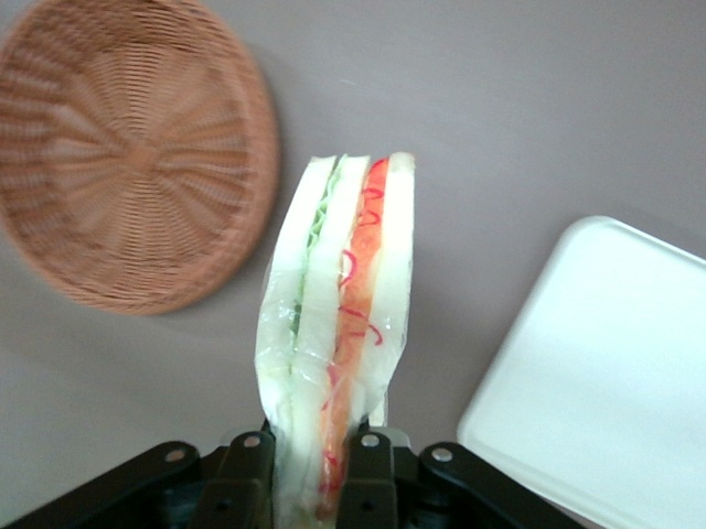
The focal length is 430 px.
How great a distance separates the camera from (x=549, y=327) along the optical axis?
400mm

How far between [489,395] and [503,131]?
249 millimetres

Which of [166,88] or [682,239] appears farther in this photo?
[166,88]

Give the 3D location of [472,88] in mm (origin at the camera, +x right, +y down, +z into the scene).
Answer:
(104, -162, 380)

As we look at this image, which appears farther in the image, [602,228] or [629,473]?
[629,473]

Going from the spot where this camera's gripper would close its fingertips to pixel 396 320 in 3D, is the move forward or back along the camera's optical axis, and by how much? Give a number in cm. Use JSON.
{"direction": "back", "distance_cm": 3.4}

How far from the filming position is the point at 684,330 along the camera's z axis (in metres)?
0.38

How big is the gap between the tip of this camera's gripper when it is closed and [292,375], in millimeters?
44

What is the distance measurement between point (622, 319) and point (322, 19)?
388 millimetres

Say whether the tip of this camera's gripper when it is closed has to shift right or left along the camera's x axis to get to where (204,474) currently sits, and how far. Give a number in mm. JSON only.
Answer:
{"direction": "left", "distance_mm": 27}

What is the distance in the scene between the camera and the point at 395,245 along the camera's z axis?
137 millimetres

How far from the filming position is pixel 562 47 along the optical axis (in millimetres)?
366

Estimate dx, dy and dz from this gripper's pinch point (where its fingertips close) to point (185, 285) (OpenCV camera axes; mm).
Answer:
(-144, -38, 229)

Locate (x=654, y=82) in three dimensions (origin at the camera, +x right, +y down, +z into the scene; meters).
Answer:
(0.252, -0.159, 0.360)

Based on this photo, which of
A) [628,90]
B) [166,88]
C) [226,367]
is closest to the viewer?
[628,90]

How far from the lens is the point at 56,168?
1.424 ft

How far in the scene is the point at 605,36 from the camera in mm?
360

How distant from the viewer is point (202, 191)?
1.359 feet

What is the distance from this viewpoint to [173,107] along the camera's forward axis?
0.41 m

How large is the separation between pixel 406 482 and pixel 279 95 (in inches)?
14.86

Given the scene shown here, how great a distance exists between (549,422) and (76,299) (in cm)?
46.7

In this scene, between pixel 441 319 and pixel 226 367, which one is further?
pixel 226 367

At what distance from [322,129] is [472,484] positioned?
14.17 inches

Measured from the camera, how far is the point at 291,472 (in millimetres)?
119

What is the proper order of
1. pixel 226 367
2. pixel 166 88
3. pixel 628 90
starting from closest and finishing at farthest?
1. pixel 628 90
2. pixel 166 88
3. pixel 226 367

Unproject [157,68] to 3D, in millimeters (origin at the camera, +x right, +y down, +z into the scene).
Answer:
(-189, -191, 403)

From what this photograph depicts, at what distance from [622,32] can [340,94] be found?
24.4 centimetres
